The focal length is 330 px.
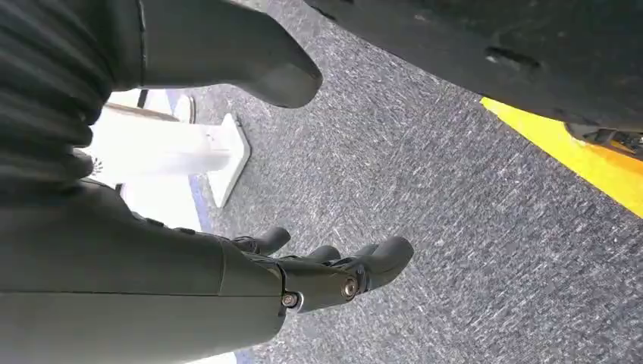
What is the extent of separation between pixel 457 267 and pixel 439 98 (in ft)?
1.089

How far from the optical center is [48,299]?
0.175m

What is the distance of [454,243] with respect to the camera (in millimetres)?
614

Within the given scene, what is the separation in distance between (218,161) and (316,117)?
1.749ft

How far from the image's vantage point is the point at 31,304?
170mm

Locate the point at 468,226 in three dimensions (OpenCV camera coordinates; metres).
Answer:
(0.266, 0.077, 0.596)

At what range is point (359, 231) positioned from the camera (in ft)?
2.609

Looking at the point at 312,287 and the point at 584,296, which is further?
the point at 584,296

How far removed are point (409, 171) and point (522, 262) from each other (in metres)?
0.269

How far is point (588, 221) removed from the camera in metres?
0.465

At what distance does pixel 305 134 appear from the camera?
3.254 feet

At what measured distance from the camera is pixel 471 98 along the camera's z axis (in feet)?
2.001

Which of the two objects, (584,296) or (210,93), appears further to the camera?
(210,93)

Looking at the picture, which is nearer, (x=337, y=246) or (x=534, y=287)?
(x=534, y=287)

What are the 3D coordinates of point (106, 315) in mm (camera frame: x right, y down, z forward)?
(-128, 78, 193)

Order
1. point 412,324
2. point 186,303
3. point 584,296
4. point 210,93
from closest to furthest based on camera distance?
point 186,303 < point 584,296 < point 412,324 < point 210,93

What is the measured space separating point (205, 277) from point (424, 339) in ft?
1.842

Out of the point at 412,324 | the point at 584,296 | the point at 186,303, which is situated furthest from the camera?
the point at 412,324

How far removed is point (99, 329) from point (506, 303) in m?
0.568

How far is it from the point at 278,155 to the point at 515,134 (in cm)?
72.6

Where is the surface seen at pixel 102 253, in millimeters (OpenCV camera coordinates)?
(-129, 41, 191)

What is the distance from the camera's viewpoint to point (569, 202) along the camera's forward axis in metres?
0.484

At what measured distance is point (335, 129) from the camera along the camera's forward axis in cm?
89.2
